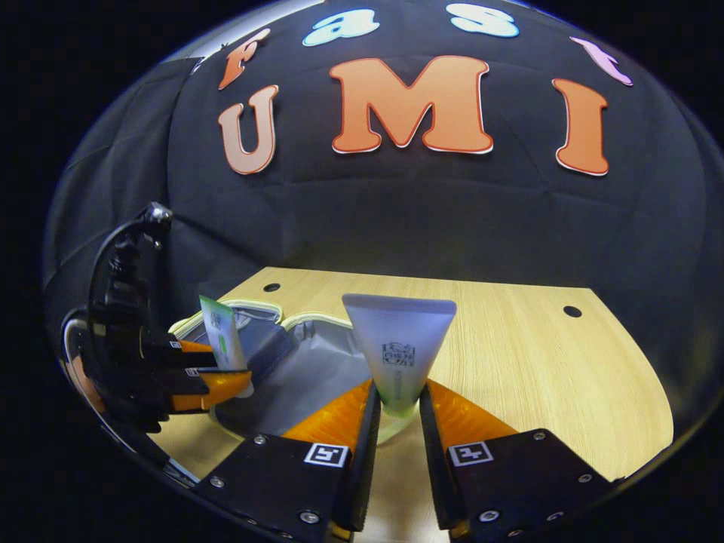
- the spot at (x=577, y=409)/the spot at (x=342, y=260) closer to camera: spot at (x=577, y=409)
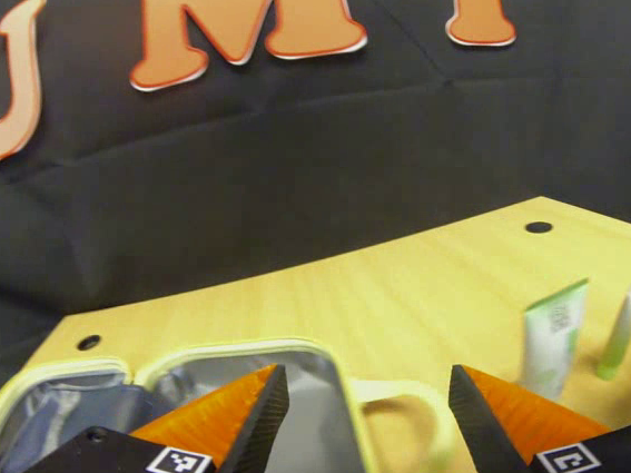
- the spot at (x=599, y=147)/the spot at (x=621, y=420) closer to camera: spot at (x=621, y=420)
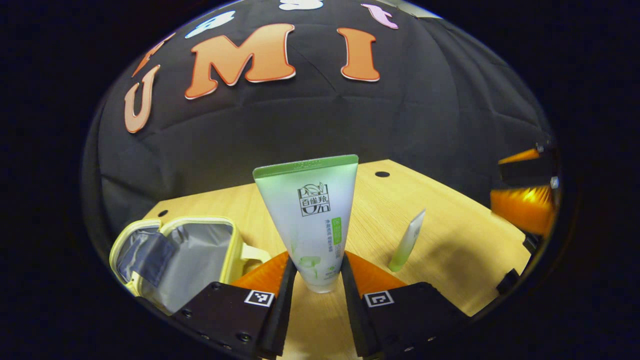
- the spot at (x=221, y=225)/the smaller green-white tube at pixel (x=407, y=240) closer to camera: smaller green-white tube at pixel (x=407, y=240)
